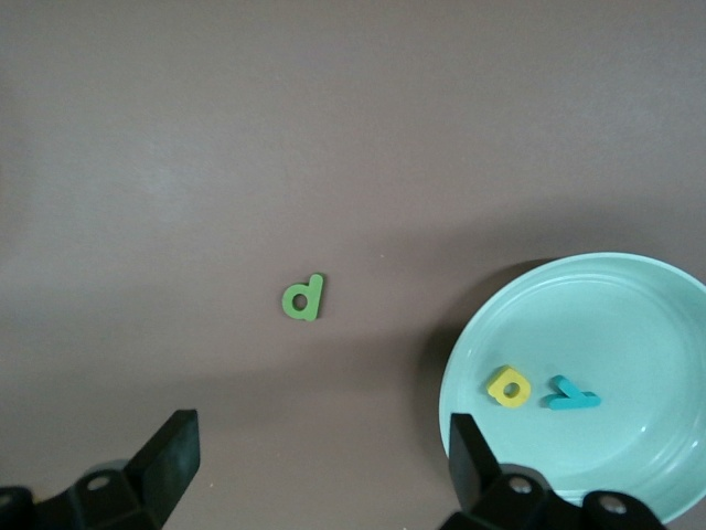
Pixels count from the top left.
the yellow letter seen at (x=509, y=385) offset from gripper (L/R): 12 centimetres to the right
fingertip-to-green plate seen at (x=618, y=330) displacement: 19 centimetres to the right, 0 centimetres up, 12 centimetres forward
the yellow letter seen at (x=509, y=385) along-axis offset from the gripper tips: 12 centimetres
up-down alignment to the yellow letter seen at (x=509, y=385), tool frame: 4 centimetres down
